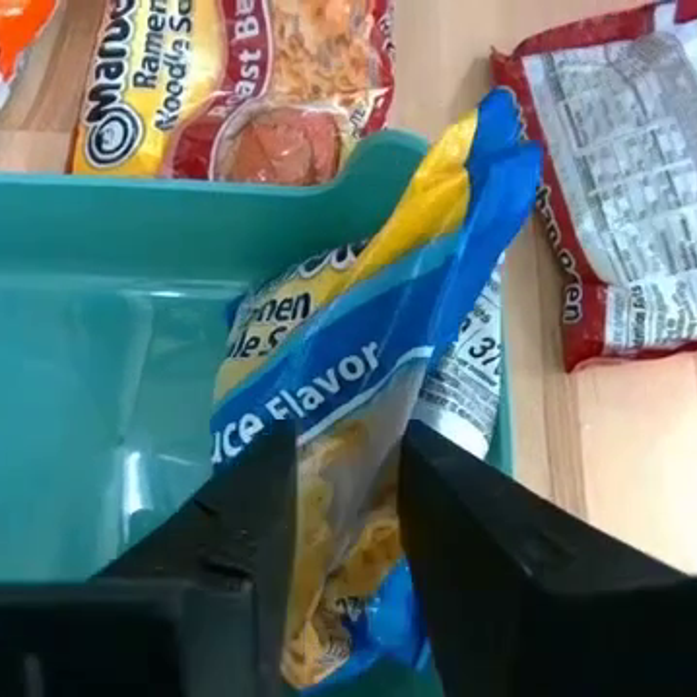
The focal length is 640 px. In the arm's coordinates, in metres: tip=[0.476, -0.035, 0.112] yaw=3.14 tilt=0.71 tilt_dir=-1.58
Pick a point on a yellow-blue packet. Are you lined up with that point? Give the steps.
Yellow-blue packet: at (360, 406)
Going straight down, the gripper lands at: (360, 453)
Gap right in the image ~ 0.000 m
Gap up in the image ~ 0.007 m
Image right, in the arm's axes = (cos(yaw), sin(yaw)) = (cos(3.14), sin(3.14)) = (-1.000, 0.002)
Image up, in the arm's axes = (-sin(yaw), cos(yaw)) = (-0.002, -1.000)
Move = gap right * image right + gap up * image up = 0.000 * (-1.000, 0.002) + 0.007 * (-0.002, -1.000) = (0.000, -0.007) m
New position = tip + move = (0.476, -0.035) + (0.000, -0.007) = (0.476, -0.042) m
Distance to move = sqrt(0.000**2 + (-0.007)**2) = 0.007 m
Lined up (within 0.02 m)? 0.007 < 0.02, so yes
